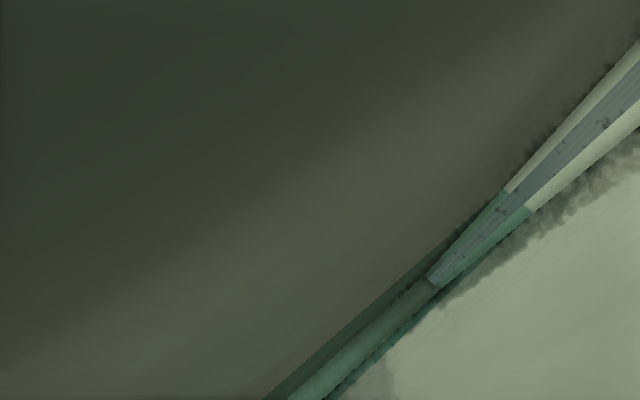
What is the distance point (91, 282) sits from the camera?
0.319 feet

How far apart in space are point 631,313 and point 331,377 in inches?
63.24

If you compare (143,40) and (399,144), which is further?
(399,144)

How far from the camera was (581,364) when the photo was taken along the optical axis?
84 mm

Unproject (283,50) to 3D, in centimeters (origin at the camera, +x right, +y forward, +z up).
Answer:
(-0.9, 8.3, 3.7)

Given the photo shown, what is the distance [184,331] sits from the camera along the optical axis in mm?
169

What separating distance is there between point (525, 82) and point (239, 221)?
0.838 ft

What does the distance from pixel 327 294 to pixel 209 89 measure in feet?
0.994

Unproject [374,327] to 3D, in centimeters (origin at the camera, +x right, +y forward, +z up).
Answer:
(26.2, 159.4, -61.4)

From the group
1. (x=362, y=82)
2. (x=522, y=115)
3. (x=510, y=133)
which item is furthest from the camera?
(x=510, y=133)

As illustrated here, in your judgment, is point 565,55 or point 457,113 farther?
point 565,55

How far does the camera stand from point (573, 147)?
0.719 m

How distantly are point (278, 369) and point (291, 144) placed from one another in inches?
20.19

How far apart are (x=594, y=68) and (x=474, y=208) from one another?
0.398 metres

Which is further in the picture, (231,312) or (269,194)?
(231,312)

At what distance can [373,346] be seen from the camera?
1553mm

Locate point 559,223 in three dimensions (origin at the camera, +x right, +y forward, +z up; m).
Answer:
(0.240, 0.331, -0.024)

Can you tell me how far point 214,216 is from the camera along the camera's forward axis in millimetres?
114

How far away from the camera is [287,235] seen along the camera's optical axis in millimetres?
168

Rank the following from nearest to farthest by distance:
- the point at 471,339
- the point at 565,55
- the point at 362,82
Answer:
the point at 362,82 → the point at 471,339 → the point at 565,55

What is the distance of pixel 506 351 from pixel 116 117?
156 mm

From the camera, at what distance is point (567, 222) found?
297mm

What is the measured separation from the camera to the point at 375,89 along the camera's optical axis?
12.4cm
